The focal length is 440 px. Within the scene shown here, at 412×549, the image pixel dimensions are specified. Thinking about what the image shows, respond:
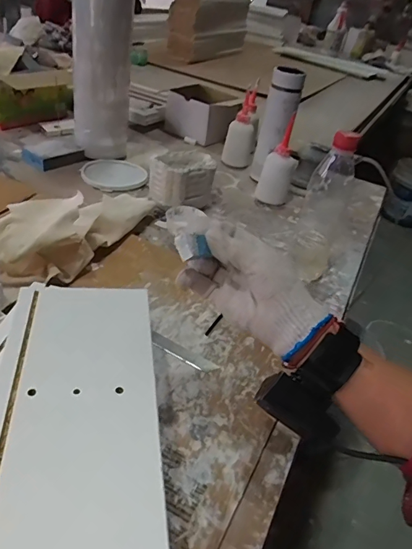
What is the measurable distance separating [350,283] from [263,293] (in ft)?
1.166

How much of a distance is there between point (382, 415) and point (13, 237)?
449mm

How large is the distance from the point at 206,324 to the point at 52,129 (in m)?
0.663

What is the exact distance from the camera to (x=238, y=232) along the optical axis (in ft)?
1.352

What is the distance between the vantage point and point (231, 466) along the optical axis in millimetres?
409

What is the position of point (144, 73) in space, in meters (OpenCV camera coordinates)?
(-0.228, -0.745, 1.624)

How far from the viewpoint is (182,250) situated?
0.389 m

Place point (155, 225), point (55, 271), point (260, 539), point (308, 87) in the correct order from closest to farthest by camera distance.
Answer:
point (260, 539)
point (55, 271)
point (155, 225)
point (308, 87)

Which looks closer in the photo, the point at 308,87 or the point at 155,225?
the point at 155,225

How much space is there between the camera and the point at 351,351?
1.226ft

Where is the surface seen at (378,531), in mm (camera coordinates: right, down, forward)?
(444, 663, 1132)

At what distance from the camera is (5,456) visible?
0.288 m

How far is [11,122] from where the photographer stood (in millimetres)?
937

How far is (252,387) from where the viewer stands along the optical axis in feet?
1.594

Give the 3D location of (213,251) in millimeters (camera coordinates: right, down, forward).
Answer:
(7, -21, 392)

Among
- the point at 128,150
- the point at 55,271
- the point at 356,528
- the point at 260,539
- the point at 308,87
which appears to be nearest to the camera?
the point at 260,539

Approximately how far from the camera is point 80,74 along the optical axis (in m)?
0.811

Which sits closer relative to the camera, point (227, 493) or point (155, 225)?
point (227, 493)

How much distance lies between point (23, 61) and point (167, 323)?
750mm

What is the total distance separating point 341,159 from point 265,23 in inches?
76.62

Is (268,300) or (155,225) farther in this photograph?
(155,225)

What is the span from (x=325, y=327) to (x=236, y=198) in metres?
0.539

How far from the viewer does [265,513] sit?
385mm
